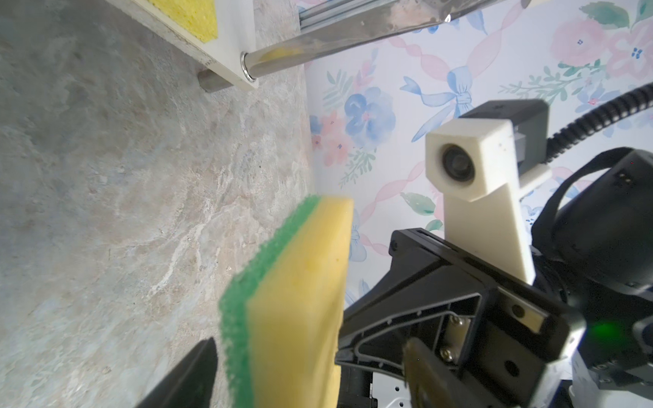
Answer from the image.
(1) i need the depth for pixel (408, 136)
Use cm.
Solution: Pixel (408, 136) sits about 67.3 cm away.
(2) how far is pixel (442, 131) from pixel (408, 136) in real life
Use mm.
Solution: I'd say 580 mm.
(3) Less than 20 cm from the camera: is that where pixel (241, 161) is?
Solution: nope
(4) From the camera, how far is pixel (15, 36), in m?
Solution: It's 0.153 m away.
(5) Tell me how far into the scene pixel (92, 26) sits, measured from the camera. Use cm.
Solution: Somewhere near 19.7 cm.
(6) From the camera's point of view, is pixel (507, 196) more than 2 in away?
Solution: yep
